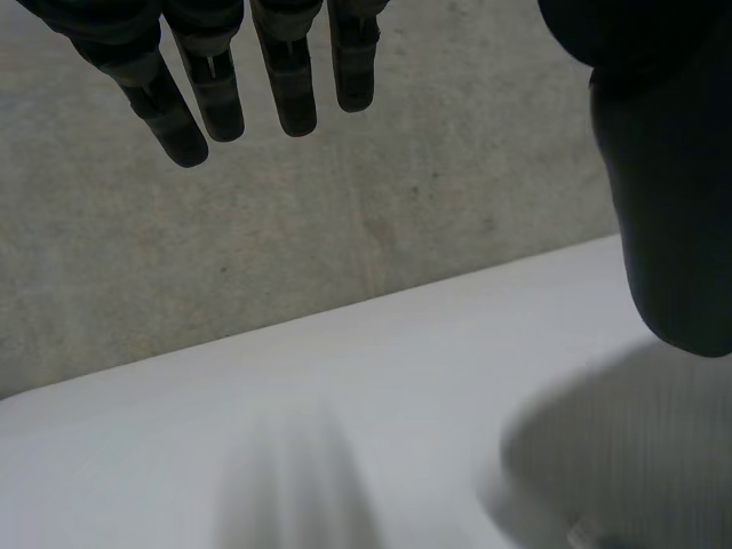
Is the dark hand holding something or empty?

It looks empty

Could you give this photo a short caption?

A black robotic hand hovers over a smooth white surface beside a mottled grey one.

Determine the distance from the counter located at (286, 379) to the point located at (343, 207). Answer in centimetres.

28.7

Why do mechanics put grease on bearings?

Grease reduces friction and wear so that the bearing's parts move smoothly.

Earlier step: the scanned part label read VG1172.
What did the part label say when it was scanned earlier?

The scanned part label read VG1172.

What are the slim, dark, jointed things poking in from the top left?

They are the fingers of a robotic hand.

